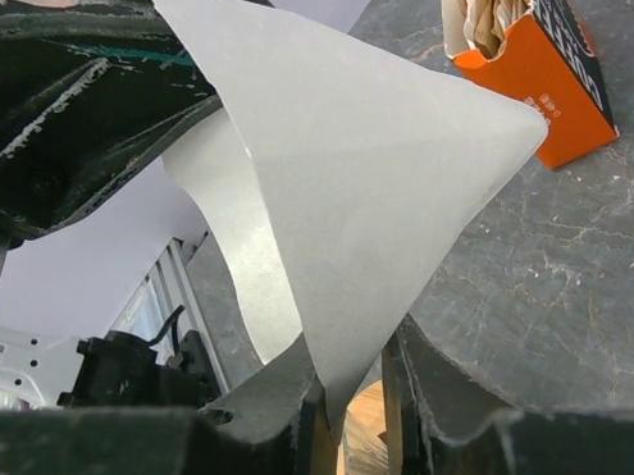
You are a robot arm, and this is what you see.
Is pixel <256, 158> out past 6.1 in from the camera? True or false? false
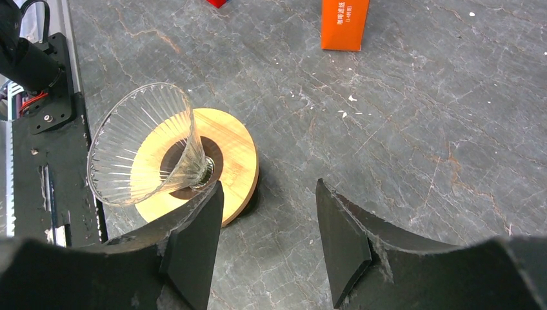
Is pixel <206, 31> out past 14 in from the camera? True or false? true
